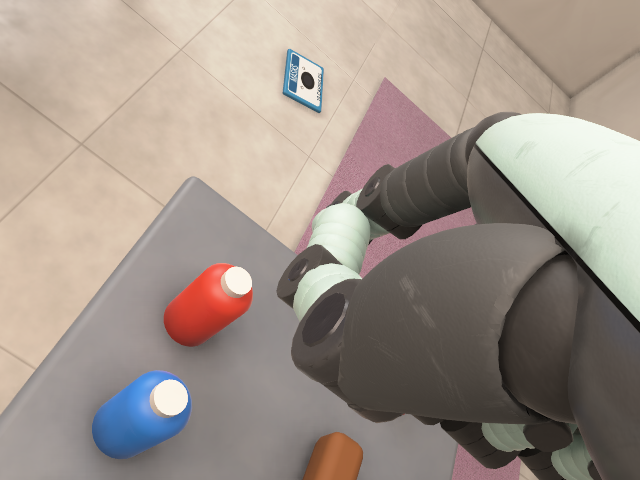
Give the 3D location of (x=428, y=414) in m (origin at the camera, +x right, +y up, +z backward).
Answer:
(0.017, -0.028, -0.094)

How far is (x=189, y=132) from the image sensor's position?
1640mm

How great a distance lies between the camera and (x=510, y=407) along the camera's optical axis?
0.079 metres

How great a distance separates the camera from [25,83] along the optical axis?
141.2 cm

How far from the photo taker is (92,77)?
1.532 metres

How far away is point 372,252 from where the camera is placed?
1.838 meters

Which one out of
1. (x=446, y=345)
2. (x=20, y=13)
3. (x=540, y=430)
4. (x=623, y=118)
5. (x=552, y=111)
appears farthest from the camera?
(x=552, y=111)

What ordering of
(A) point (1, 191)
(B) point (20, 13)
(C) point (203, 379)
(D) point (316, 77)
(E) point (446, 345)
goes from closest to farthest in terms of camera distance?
(E) point (446, 345), (C) point (203, 379), (A) point (1, 191), (B) point (20, 13), (D) point (316, 77)

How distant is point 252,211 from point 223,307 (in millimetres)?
1189

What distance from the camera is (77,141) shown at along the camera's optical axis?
4.673 feet

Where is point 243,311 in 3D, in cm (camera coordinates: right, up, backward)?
(-6.2, -5.8, -48.3)

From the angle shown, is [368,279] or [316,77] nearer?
[368,279]

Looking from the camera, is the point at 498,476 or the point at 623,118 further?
the point at 623,118

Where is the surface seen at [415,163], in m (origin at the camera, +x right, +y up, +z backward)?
(0.024, 0.019, -0.146)

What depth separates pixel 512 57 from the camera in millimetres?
3176

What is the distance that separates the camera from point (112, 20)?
1657 mm

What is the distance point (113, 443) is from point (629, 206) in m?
0.431

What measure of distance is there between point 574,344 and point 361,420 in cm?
56.4

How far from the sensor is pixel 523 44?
3270 mm

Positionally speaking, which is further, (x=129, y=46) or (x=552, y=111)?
(x=552, y=111)

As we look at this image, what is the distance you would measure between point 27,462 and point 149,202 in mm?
1097

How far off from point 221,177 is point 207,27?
1.839ft

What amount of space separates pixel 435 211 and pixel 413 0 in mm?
2906
